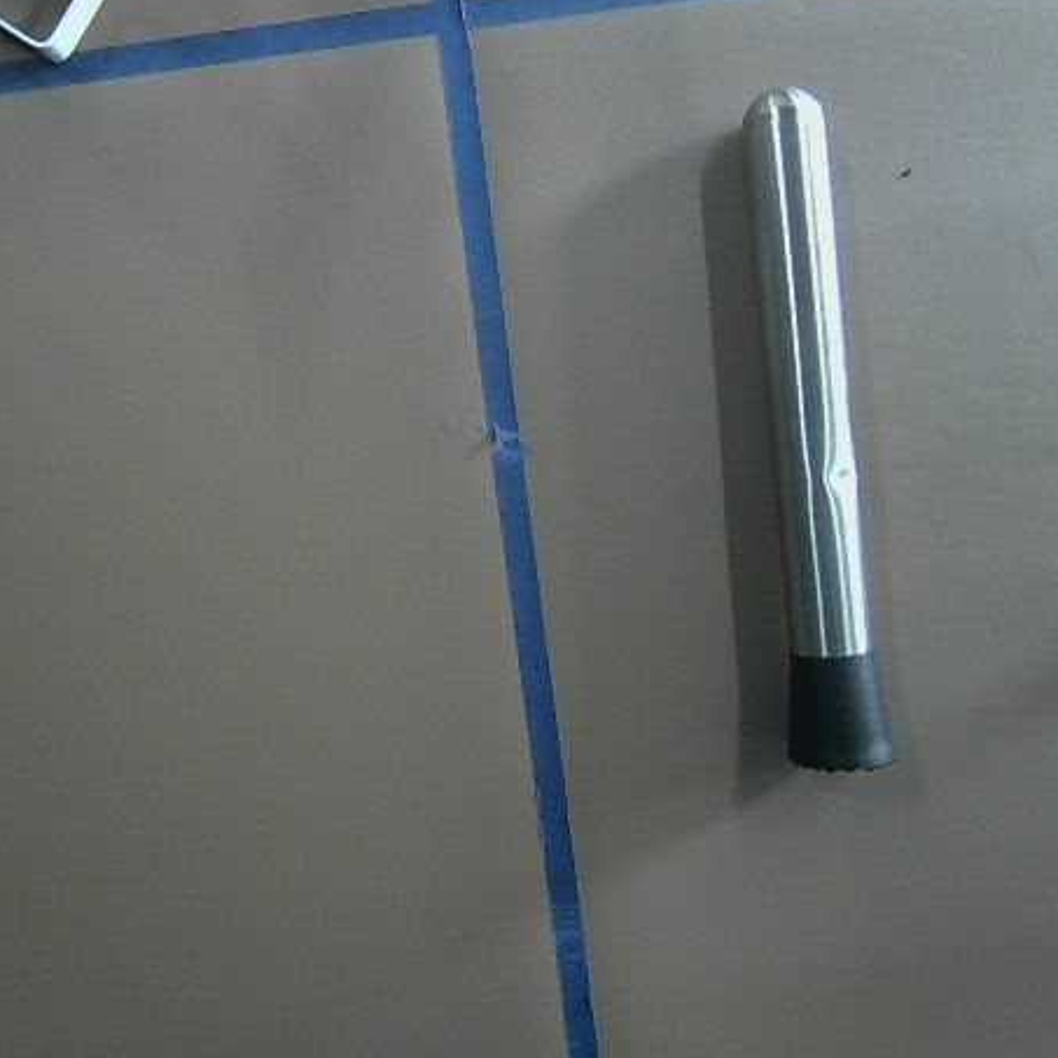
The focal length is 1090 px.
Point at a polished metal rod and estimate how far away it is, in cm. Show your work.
Pixel: (841, 729)
Edge pixels: (771, 92), (843, 768)
Size in pixels = sqrt((843 - 771)^2 + (768 - 92)^2) = 680 px
Physical size: about 20.7 cm
Depth = focal length * physical size / size in pixels = 1090 * 20.7 / 680 = 33.2 cm
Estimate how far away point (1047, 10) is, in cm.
33.9
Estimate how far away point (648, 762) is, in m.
0.357
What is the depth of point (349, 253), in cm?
34.5
